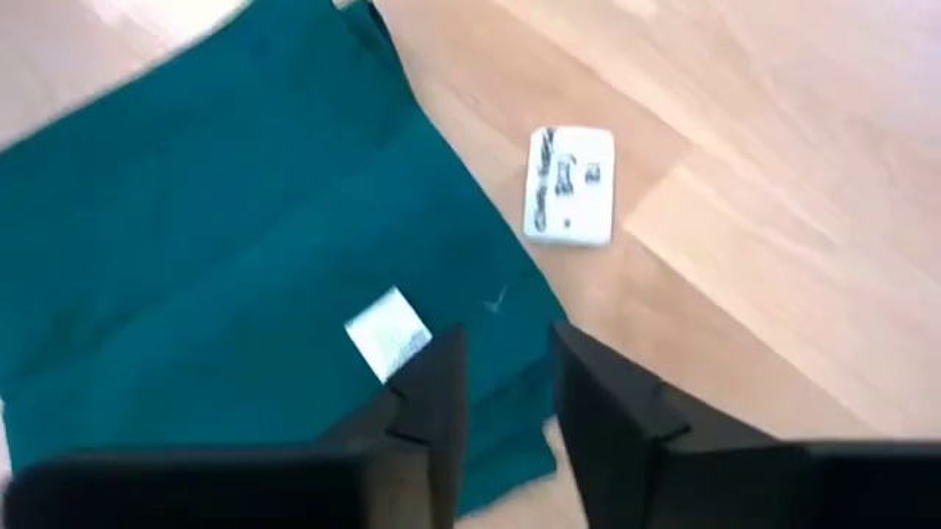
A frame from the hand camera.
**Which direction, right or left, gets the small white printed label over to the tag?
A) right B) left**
B)

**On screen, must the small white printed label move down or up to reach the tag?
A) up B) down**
B)

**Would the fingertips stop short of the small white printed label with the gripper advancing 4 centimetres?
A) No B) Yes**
B)

